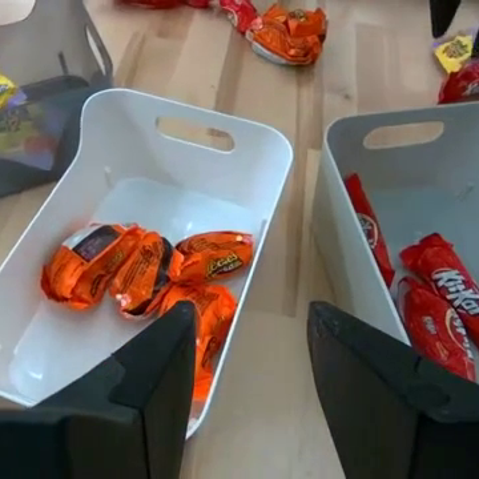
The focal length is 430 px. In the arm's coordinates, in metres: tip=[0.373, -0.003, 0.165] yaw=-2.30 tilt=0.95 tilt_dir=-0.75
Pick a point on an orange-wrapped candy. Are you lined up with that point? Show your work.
Orange-wrapped candy: at (91, 257)
Where the gripper would land if it went straight down: (222, 440)
Gap right in the image ≈ -0.084 m
Gap up in the image ≈ 0.100 m
Image right, in the arm's axes = (cos(yaw), sin(yaw)) = (cos(-2.30), sin(-2.30)) = (-0.666, -0.746)
Image up, in the arm's axes = (-sin(yaw), cos(yaw)) = (0.746, -0.666)
Move = gap right × image right + gap up × image up = -0.084 × (-0.666, -0.746) + 0.100 × (0.746, -0.666) = (0.131, -0.004) m
Target = tip + move = (0.373, -0.003) + (0.131, -0.004) = (0.504, -0.007) m
Length of the move = √(0.131² + (-0.004)²) = 0.131 m
Lined up (within 0.02 m)? 0.131 ≥ 0.02, so no
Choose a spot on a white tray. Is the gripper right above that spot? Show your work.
White tray: at (4, 339)
Where the gripper would land if it went straight down: (222, 440)
Gap right in the image ≈ -0.130 m
Gap up in the image ≈ 0.050 m
Image right, in the arm's axes = (cos(yaw), sin(yaw)) = (cos(-2.30), sin(-2.30)) = (-0.666, -0.746)
Image up, in the arm's axes = (-sin(yaw), cos(yaw)) = (0.746, -0.666)
Move = gap right × image right + gap up × image up = -0.130 × (-0.666, -0.746) + 0.050 × (0.746, -0.666) = (0.124, 0.064) m
Target = tip + move = (0.373, -0.003) + (0.124, 0.064) = (0.497, 0.061) m
Length of the move = √(0.124² + 0.064²) = 0.140 m
Lined up (within 0.02 m)? 0.140 ≥ 0.02, so no
